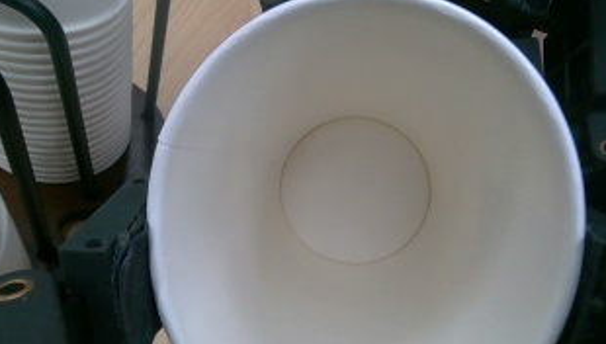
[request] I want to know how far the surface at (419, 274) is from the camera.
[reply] Approx. 10.0 cm
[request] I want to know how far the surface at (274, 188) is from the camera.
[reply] Approx. 11.5 cm
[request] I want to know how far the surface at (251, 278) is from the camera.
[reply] Approx. 9.5 cm
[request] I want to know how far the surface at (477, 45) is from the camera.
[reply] Approx. 7.3 cm
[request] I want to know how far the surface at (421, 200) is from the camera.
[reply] Approx. 11.5 cm
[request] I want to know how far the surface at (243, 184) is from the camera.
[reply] Approx. 9.9 cm
